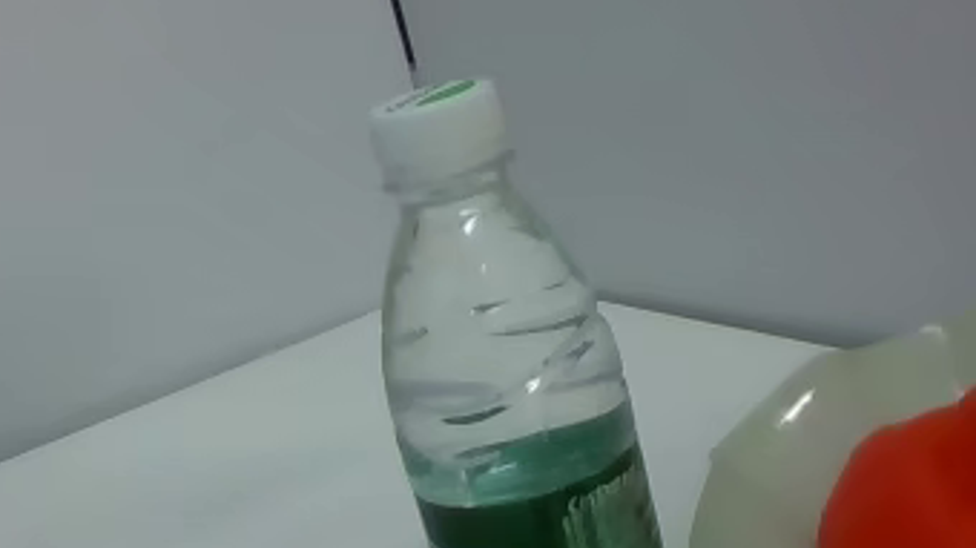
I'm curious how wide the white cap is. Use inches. 0.9 inches.
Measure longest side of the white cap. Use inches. 1.2 inches.
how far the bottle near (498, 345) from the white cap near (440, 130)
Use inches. 2.1 inches.
